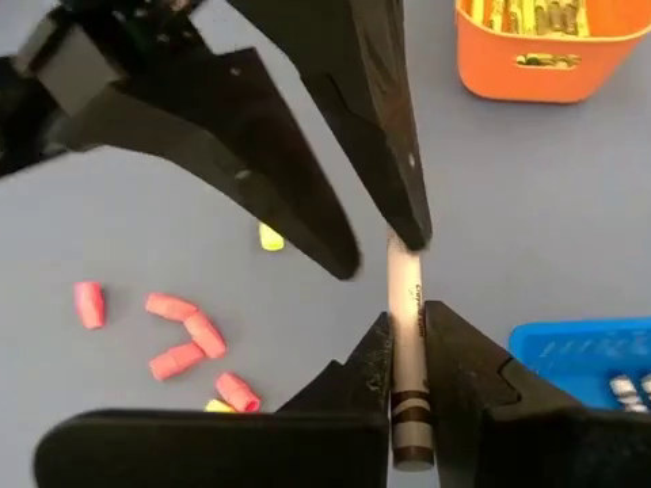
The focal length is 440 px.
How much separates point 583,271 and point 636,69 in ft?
0.50

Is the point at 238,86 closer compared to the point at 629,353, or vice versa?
the point at 238,86

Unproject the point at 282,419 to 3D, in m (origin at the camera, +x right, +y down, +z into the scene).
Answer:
(-0.003, 0.014, 0.035)

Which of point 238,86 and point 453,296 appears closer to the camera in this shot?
point 238,86

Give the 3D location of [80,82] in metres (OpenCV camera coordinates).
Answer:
(-0.055, -0.037, 0.102)

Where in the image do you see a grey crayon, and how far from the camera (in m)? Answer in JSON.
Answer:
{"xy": [403, 355], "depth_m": 0.088}

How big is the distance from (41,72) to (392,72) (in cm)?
8.2

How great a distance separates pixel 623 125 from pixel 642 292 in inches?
4.25

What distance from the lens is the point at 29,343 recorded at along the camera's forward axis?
9.84 inches

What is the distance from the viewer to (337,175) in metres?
0.27

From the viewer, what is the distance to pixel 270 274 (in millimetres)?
249

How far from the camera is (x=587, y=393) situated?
19.8 centimetres

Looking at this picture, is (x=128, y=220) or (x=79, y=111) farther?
(x=128, y=220)

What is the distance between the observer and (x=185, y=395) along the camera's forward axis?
0.746 feet

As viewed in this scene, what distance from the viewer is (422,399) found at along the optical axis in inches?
3.19

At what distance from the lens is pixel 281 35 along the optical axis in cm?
8.5

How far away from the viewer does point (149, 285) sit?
255 mm

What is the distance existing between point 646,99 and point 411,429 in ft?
0.96
